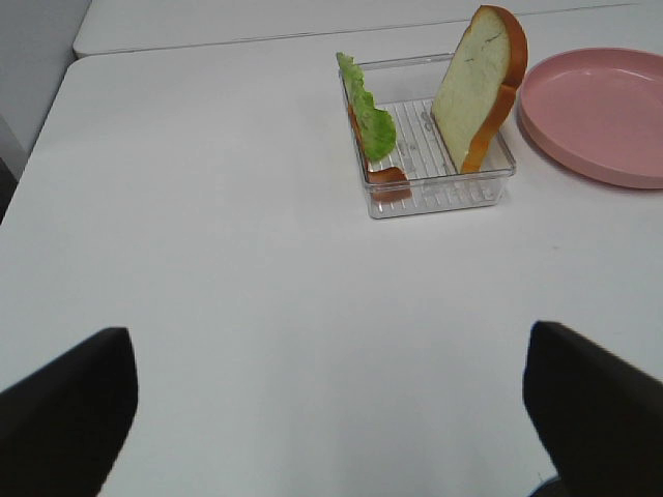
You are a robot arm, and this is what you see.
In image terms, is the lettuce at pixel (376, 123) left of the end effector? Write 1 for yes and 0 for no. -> 0
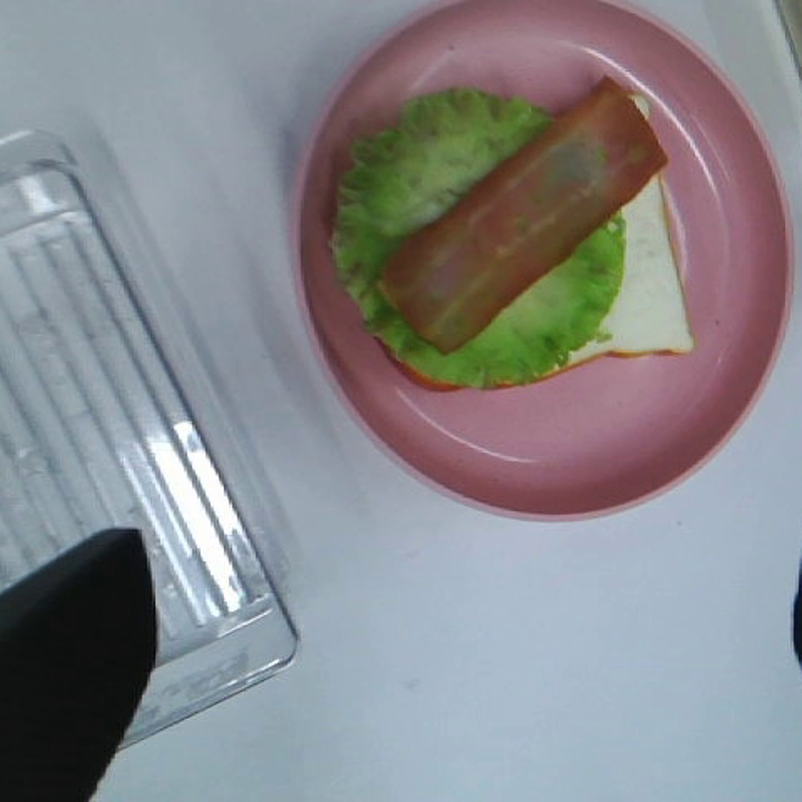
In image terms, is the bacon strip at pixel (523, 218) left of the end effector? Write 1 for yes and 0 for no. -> 0
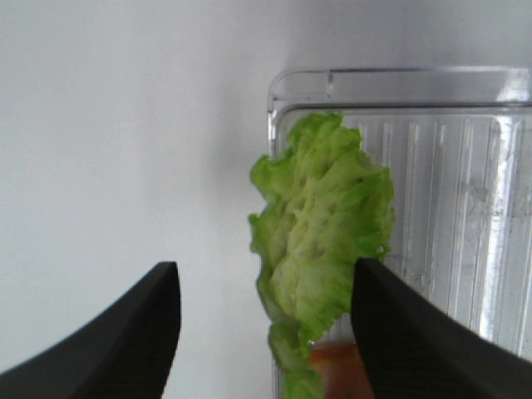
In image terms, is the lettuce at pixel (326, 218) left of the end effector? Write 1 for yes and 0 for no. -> 0
